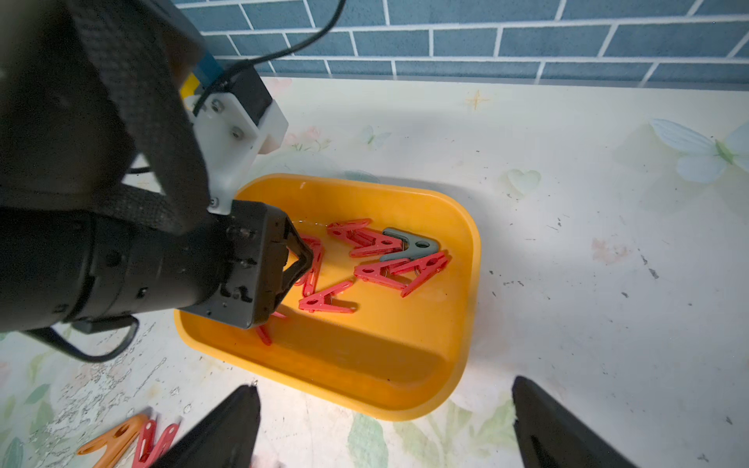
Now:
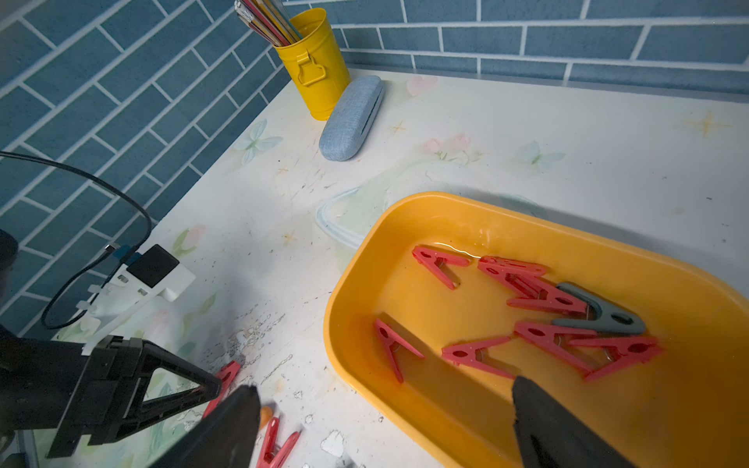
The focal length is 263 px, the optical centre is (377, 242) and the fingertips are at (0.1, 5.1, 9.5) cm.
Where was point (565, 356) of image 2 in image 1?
[389, 282]
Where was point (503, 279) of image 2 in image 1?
[344, 237]
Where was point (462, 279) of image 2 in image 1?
[316, 245]
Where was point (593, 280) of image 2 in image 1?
[404, 222]
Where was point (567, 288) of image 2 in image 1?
[389, 232]
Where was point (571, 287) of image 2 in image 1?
[391, 230]
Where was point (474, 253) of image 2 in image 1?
[324, 222]
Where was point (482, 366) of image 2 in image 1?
[331, 307]
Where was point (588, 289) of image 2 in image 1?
[402, 230]
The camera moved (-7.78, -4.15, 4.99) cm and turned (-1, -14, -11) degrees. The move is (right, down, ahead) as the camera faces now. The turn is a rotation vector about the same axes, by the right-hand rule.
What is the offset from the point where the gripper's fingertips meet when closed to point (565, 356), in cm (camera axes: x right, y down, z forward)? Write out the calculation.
Match in image 1: (389, 282)
Lens distortion: small
Without the rotation = (389, 282) rotated by (1, 14, 11) degrees = (447, 287)
Disparity in x = 447 − 565 = -118 px
Pixels from centre = 447 − 377 = 70 px
Depth = (focal length × move right − pixels from centre × move ahead) / disparity = (263 × (-7.78) − 70 × 4.99) / (-118) = (-2046.14 − 349.3) / (-118) = -2395.44 / (-118) = 20.3 cm
Right of the camera ≈ 14.5 cm
Down from the camera ≈ 8.2 cm
From the fingertips = (right, down, depth) − fingertips = (14.5, 8.2, 20.3) − (0.1, 5.1, 9.5) = (14.4, 3.1, 10.8) cm
Between the fingers? no
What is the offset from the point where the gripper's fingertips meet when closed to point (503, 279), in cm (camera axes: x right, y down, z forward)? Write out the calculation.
Match in image 1: (344, 237)
Lens distortion: small
Without the rotation = (344, 237) rotated by (1, 14, 11) degrees = (410, 232)
Disparity in x = 410 − 503 = -93 px
Pixels from centre = 410 − 377 = 33 px
Depth = (focal length × move right − pixels from centre × move ahead) / disparity = (263 × (-7.78) − 33 × 4.99) / (-93) = (-2046.14 − 164.67) / (-93) = -2210.81 / (-93) = 23.8 cm
Right of the camera ≈ 11.4 cm
Down from the camera ≈ 3.1 cm
From the fingertips = (right, down, depth) − fingertips = (11.4, 3.1, 23.8) − (0.1, 5.1, 9.5) = (11.3, -2.0, 14.3) cm
Between the fingers? no
